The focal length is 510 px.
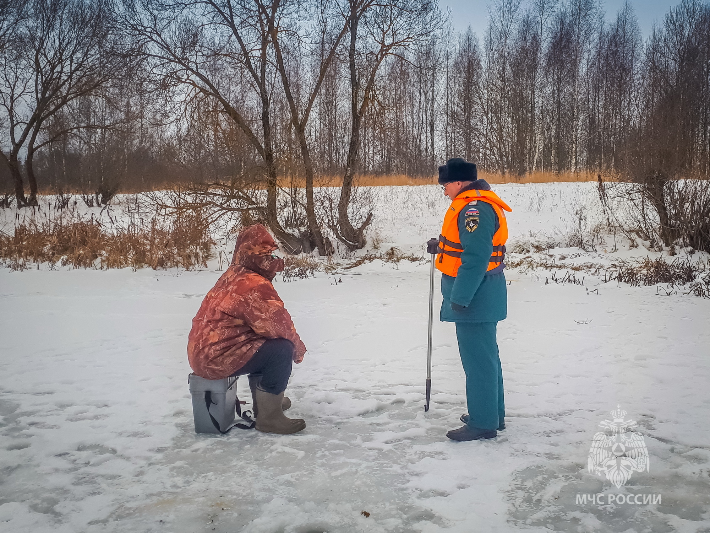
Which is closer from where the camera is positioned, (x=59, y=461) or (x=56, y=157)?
(x=59, y=461)

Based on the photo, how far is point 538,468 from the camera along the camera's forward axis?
3041 mm

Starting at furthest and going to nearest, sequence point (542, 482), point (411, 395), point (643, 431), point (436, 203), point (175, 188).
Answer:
point (436, 203) → point (175, 188) → point (411, 395) → point (643, 431) → point (542, 482)

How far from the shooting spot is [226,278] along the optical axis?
11.4 ft

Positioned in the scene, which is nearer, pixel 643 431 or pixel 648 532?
pixel 648 532

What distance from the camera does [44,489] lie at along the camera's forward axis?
2.87m

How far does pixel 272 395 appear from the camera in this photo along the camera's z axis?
3.51 m

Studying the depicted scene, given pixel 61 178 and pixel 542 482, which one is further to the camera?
pixel 61 178

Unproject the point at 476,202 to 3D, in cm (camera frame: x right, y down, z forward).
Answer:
(77, -41, 322)

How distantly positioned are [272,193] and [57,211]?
11654 millimetres

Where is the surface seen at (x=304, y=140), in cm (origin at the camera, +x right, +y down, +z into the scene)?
(-125, -314, 1270)

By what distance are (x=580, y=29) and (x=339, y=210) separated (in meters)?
23.4

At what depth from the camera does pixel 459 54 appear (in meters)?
28.3

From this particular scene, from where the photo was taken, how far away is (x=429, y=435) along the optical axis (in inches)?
138

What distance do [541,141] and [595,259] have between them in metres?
19.1

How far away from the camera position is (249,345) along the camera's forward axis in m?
3.39

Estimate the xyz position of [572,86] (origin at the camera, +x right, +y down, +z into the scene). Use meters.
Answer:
(11.73, -9.68, 27.55)

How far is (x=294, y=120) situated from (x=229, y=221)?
294cm

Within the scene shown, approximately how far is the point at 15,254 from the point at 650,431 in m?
13.6

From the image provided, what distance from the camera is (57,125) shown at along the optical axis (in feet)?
73.1

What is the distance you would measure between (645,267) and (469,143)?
1890cm

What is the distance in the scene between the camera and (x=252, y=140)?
472 inches

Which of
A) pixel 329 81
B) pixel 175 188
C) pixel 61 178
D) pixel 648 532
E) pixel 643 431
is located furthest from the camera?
pixel 61 178
